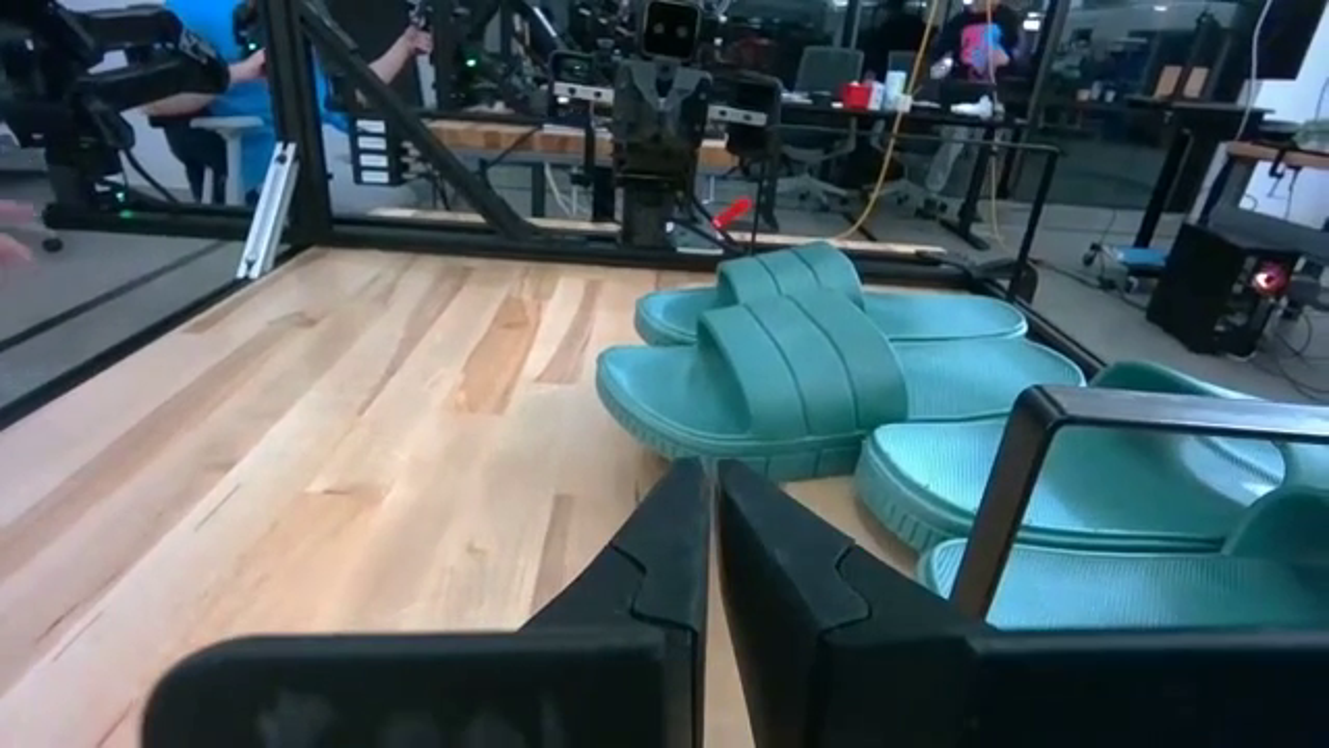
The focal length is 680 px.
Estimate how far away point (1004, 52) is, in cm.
412.0
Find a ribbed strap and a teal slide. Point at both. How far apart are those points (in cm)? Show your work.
Ribbed strap: at (804, 352), depth ≈ 34.9 cm
Teal slide: at (769, 395), depth ≈ 33.6 cm
Offset in the image plane ≈ 3.0 cm
Depth offset = 34.9 - 33.6 = 1.3 cm
Total distance = sqrt(offset in the image plane^2 + depth offset^2) = sqrt(3.0^2 + 1.3^2) = 3.3 cm
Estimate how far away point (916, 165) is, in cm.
452.8
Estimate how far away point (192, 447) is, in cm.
38.1
